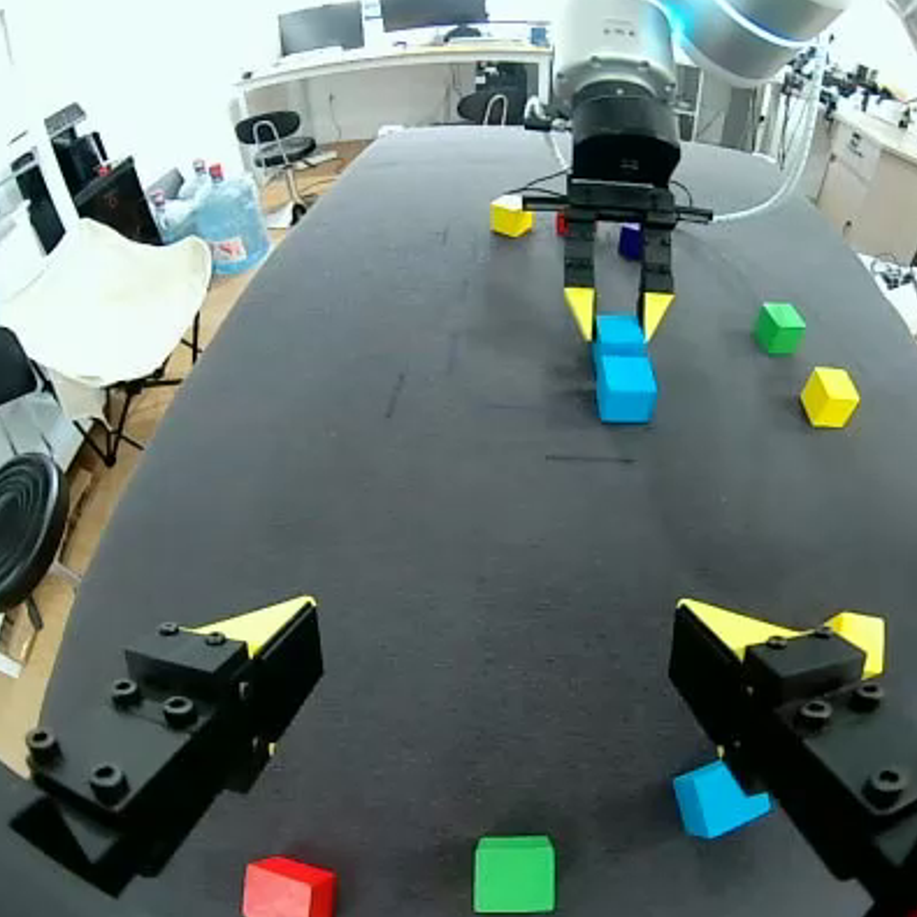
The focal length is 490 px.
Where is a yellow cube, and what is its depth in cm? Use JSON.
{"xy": [829, 395], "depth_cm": 27.5}
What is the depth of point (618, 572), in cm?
23.9
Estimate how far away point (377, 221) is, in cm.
49.0
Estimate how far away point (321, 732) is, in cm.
18.6
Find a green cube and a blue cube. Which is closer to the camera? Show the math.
Green cube: at (778, 326), depth ≈ 32.3 cm
Blue cube: at (623, 377), depth ≈ 28.7 cm
Depths: 28.7 < 32.3
Answer: blue cube
